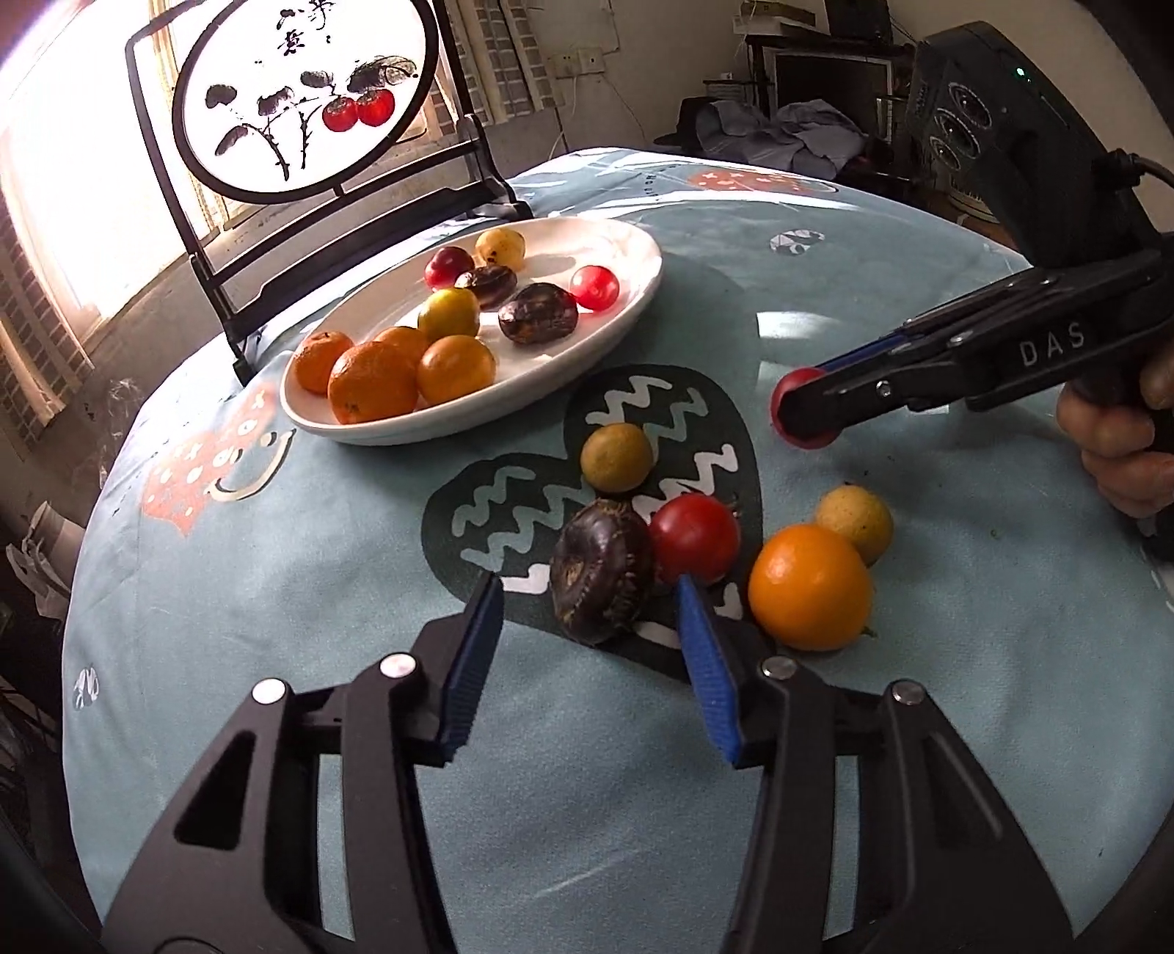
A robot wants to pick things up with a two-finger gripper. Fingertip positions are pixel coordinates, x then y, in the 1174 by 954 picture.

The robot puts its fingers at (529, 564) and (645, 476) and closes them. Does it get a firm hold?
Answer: No

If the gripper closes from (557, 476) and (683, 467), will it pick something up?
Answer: Yes

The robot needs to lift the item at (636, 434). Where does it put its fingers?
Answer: [[561, 506], [672, 434]]

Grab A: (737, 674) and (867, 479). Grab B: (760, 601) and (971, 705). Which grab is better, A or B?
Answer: A

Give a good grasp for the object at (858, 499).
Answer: [[709, 583], [920, 561]]

